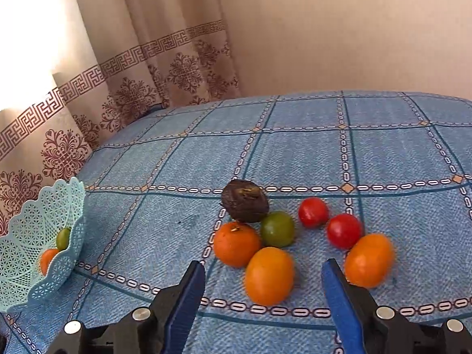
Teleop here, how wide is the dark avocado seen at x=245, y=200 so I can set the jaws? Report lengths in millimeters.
40 mm wide.
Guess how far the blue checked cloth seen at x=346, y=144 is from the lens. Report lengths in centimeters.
29.3 cm, roughly.
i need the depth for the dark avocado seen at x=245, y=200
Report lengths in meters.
0.196 m.
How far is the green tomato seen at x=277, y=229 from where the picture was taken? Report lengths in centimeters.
The green tomato seen at x=277, y=229 sits about 20.2 cm away.
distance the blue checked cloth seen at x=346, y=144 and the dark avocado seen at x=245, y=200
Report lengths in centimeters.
Roughly 16.9 cm.
